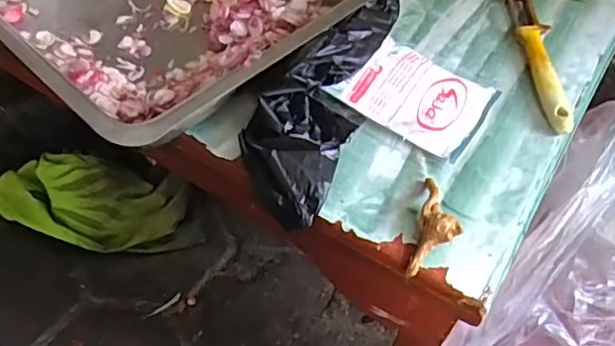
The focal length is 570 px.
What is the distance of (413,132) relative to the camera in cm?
44.1

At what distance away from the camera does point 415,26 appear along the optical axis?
0.52 metres

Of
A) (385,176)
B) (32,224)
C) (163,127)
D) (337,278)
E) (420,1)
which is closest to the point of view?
(163,127)

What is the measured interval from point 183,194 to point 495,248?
460 millimetres

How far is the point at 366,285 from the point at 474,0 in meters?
0.29

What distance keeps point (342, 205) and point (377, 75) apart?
0.12m

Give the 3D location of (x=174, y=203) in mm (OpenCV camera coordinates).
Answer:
(-173, 40, 743)

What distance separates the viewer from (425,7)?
0.54 m

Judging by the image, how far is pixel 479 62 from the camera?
49.7 centimetres

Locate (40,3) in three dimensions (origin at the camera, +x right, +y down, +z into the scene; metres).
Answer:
(-0.240, -0.153, 0.513)

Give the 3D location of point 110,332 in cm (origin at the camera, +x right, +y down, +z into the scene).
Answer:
(-23.9, 19.5, 69.5)

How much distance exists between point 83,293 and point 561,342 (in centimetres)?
55.0

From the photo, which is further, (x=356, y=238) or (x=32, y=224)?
(x=32, y=224)

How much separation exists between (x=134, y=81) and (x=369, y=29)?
0.629 feet

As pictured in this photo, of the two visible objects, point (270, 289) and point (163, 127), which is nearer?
point (163, 127)

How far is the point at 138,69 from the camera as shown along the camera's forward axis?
0.47 meters

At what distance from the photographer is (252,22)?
18.89 inches

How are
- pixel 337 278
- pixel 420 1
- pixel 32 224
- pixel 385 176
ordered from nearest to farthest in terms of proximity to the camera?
1. pixel 385 176
2. pixel 337 278
3. pixel 420 1
4. pixel 32 224

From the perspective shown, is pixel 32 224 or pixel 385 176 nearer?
pixel 385 176

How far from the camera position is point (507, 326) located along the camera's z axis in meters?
0.50

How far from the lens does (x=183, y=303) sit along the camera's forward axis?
0.73 metres

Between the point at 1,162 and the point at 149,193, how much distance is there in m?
0.25

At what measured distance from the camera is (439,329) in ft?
1.43
